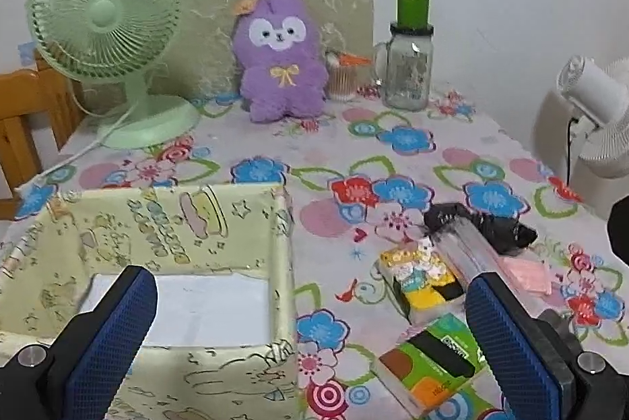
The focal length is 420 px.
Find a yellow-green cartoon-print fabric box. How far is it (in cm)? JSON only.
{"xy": [216, 228], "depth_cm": 32.8}
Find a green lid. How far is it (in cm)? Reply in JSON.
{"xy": [411, 6], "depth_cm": 60.8}
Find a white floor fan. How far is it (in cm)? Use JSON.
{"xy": [624, 103], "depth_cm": 68.5}
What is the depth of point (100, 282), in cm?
33.1
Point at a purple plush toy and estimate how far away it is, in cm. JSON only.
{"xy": [276, 39], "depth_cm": 63.4}
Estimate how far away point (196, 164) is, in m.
0.539
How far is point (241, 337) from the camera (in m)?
0.289
